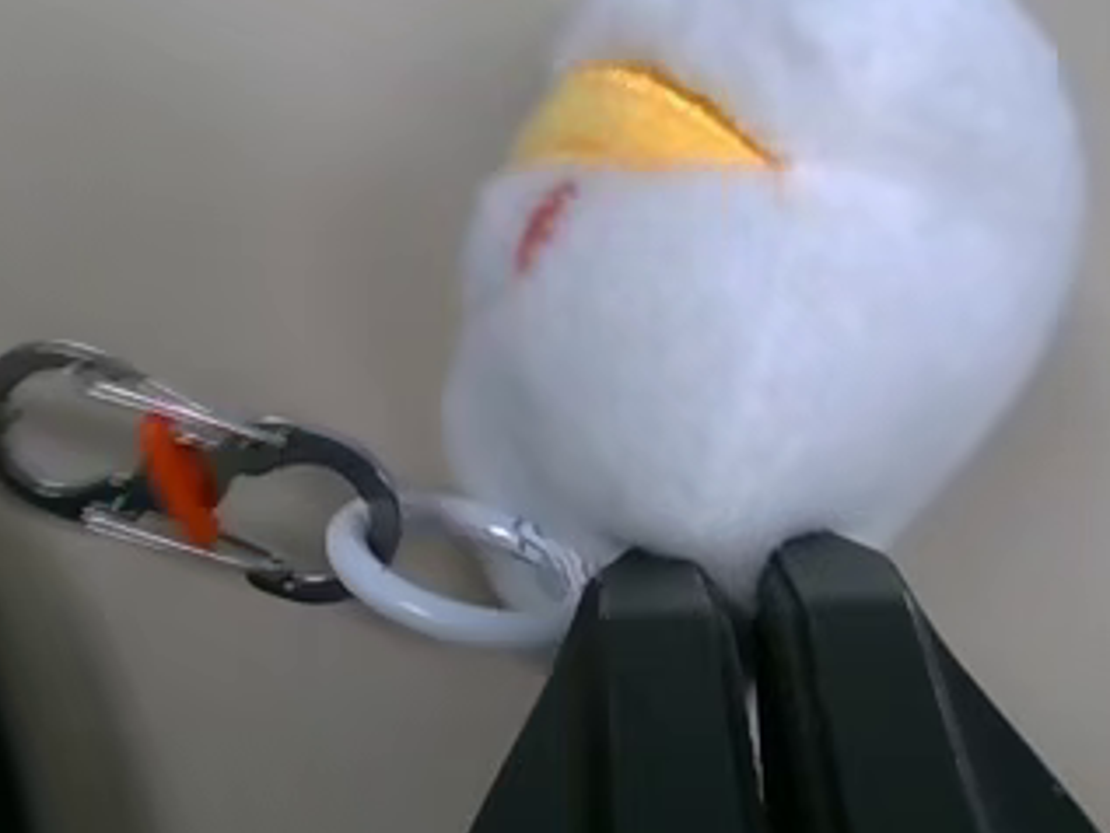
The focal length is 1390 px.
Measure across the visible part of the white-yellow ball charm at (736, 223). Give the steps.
Physical span: about 4.6 cm
Opposite edges: (531, 115), (1029, 379)
Apparent span = sqrt((1029 - 531)^2 + (379 - 115)^2) = 564 px
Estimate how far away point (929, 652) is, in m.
0.08
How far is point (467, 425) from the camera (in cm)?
11.0
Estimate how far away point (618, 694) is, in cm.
7.4
